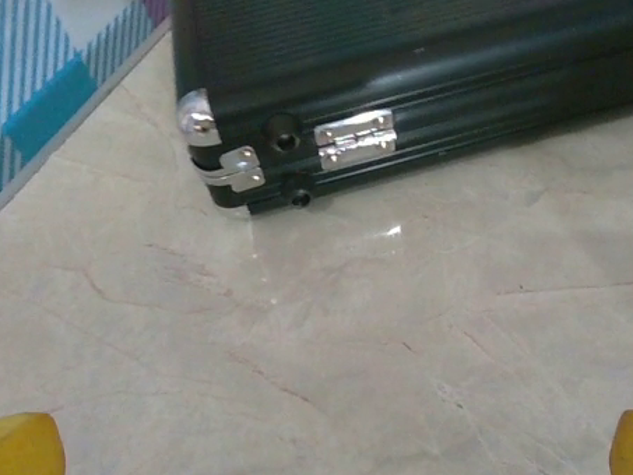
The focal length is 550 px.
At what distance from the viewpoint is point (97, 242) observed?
26.0 centimetres

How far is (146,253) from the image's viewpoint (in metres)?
0.25

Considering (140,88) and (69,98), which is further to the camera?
(69,98)

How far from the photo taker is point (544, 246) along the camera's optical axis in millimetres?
214

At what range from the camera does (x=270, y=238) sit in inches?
9.55

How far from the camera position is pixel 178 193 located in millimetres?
272

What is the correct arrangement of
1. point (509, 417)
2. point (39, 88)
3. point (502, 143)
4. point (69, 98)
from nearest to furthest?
1. point (509, 417)
2. point (502, 143)
3. point (39, 88)
4. point (69, 98)

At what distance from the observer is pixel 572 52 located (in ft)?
0.68

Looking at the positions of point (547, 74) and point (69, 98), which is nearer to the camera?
point (547, 74)

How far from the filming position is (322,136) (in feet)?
0.70

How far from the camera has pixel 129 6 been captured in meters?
0.45

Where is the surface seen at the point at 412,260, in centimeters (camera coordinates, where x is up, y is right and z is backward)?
(-0.9, 3.9, -22.1)

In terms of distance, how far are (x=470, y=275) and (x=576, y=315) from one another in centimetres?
4.0

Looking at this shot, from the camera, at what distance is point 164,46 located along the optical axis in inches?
14.62

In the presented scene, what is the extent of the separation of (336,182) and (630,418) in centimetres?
16.2

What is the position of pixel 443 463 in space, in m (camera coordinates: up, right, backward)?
(-0.070, 0.040, -0.170)

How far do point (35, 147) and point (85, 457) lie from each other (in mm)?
273

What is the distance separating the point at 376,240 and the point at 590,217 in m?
0.09

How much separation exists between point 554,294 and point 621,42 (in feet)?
0.34

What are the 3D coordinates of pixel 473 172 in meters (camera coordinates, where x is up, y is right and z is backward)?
(0.029, 0.071, -0.246)

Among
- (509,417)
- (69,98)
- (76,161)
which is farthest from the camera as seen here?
(69,98)

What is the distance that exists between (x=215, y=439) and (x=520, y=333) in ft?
0.37

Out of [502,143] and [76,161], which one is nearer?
[502,143]
